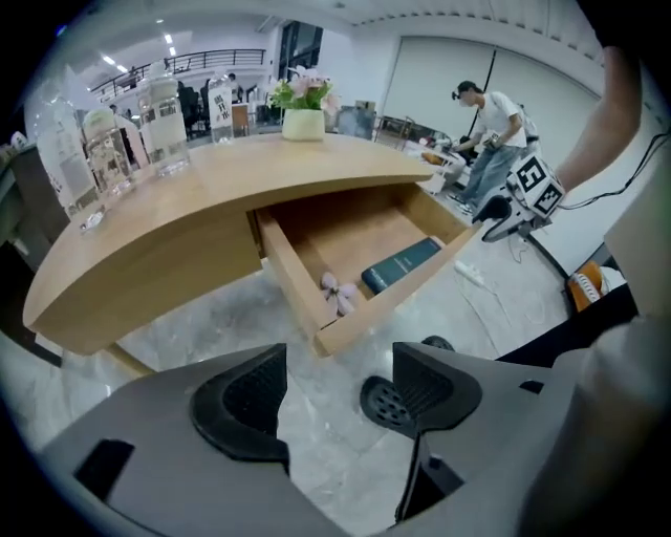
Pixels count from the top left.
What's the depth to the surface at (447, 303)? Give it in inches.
24.4 inches
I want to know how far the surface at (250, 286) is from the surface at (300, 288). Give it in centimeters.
52.2 centimeters
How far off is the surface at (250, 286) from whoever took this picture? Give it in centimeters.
54.5 centimeters
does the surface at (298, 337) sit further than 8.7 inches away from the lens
Yep
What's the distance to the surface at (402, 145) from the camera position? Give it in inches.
92.2 inches
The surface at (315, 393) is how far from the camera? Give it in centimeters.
36.7 centimeters
